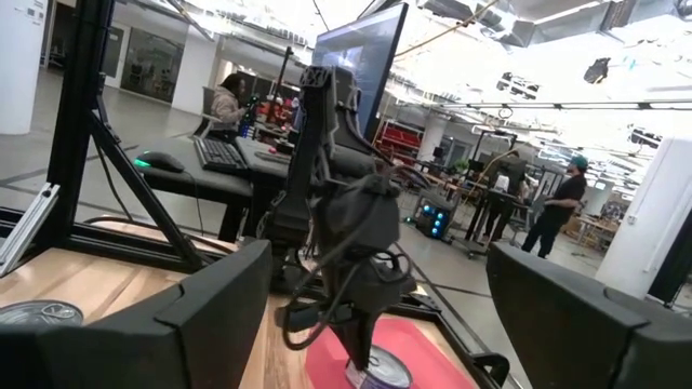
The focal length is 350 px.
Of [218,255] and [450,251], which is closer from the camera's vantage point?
[218,255]

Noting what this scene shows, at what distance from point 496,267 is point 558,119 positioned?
19.843 feet

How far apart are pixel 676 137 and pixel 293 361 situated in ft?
20.160

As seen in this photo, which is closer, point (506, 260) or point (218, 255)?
point (506, 260)

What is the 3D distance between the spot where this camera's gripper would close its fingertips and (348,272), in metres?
0.281

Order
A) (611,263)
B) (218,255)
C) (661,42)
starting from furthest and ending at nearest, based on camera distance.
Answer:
(611,263) → (661,42) → (218,255)

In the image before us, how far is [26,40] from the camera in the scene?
131.87 inches

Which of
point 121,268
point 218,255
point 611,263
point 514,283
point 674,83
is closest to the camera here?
point 514,283

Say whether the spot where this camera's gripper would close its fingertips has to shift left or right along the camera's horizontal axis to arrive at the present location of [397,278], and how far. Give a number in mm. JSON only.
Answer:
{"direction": "right", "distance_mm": 45}

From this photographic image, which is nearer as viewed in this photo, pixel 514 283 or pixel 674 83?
pixel 514 283

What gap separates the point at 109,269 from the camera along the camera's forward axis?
565 millimetres

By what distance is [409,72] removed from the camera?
528.3cm

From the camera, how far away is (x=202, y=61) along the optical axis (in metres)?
5.213

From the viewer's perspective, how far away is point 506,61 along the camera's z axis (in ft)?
16.951

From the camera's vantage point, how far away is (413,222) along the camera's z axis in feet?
17.762

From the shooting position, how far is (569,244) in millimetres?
5508

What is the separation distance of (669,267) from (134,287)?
21.095 ft

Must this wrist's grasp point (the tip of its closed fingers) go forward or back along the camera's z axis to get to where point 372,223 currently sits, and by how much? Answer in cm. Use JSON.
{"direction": "forward", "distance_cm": 24.3}

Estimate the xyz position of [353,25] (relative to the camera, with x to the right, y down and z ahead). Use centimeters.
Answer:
(2.1, -56.3, 116.2)

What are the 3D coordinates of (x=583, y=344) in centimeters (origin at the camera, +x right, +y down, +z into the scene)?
(4.7, 2.9, 6.9)

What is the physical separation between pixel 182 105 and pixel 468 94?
14.273 ft

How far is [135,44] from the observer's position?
514.9cm

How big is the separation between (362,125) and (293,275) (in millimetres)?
497

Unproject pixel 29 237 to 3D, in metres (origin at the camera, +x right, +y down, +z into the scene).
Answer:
(-0.462, 0.061, 0.510)

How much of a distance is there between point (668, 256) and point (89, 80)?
255.66 inches

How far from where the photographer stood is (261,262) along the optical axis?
95mm

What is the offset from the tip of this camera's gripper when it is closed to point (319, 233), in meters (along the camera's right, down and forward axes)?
(-0.042, 0.026, 0.302)
